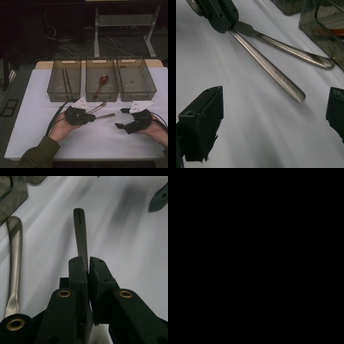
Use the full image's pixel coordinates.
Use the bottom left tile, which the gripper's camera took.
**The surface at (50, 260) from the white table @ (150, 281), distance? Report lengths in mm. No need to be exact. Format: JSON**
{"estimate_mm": 116}

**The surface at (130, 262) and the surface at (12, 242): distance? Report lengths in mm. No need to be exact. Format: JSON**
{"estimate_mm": 140}

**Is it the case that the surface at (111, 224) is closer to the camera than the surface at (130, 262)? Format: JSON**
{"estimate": false}

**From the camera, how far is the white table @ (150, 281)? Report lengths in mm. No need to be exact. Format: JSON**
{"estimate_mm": 176}

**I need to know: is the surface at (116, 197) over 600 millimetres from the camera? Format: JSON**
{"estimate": false}

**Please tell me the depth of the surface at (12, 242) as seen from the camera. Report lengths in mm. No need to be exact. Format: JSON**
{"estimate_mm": 167}

